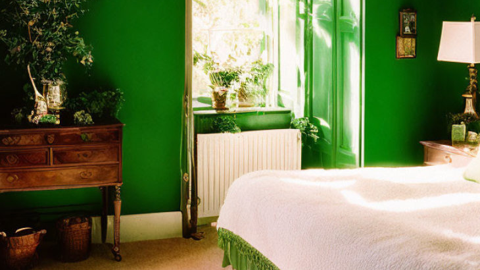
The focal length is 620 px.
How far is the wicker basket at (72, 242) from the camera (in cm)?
409.8
